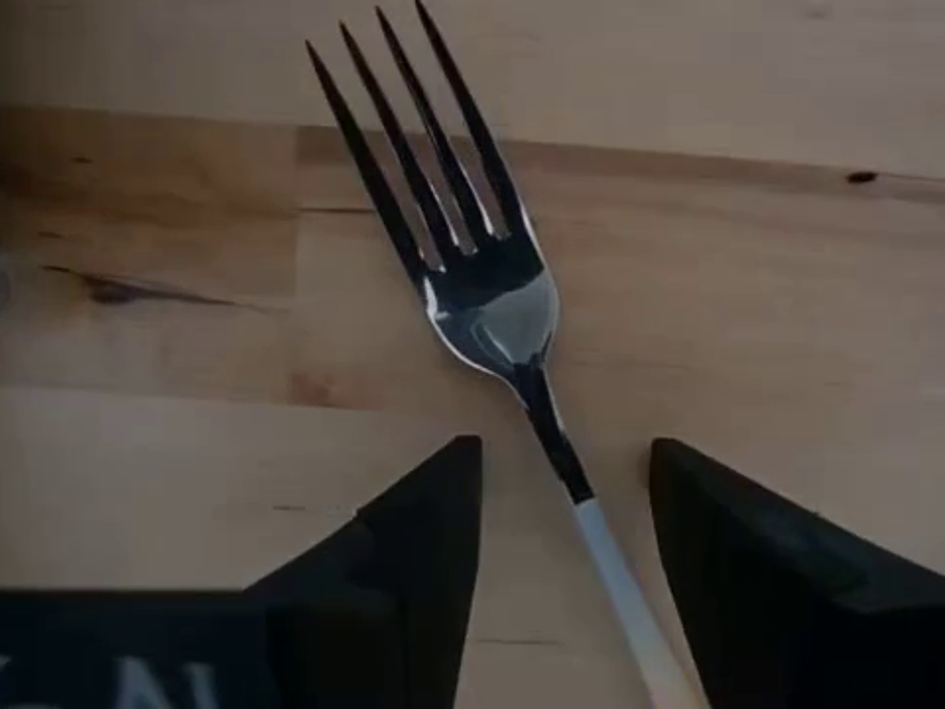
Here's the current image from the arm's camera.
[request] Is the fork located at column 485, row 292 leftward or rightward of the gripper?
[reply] Left
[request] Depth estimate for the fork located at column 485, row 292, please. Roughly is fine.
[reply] Approximately 11 centimeters
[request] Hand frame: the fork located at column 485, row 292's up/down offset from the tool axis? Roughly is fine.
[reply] Up: 3 centimeters
